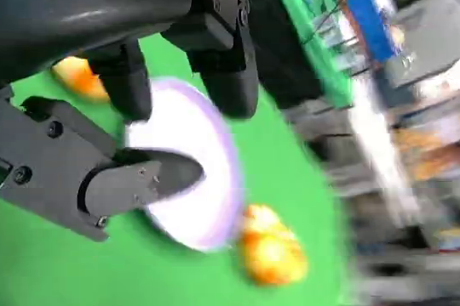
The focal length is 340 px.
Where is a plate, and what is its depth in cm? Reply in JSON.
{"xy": [199, 217], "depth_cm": 38.1}
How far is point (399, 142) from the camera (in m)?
2.573
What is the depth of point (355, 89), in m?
1.330
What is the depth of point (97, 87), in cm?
31.2
